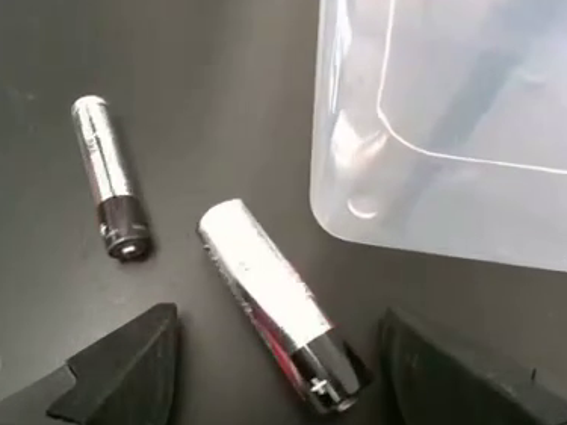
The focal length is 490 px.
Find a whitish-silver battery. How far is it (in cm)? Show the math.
Position in the image: (278, 304)
Edge pixels: (207, 212), (351, 406)
Size in the image = sqrt((351 - 207)^2 + (406 - 212)^2) = 242 px
True size: about 5.0 cm
Depth = focal length * true size / size in the image = 490 * 5.0 / 242 = 10.1 cm
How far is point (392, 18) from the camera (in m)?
0.13
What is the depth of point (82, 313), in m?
0.10
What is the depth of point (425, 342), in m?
0.09
